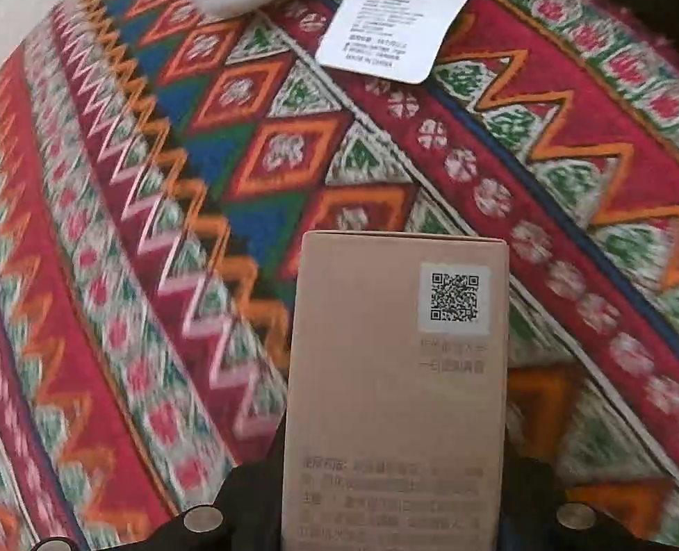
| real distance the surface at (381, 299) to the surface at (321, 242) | 1.8 centimeters |
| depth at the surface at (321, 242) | 9.4 centimeters |
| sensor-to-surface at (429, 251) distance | 9.0 centimeters |
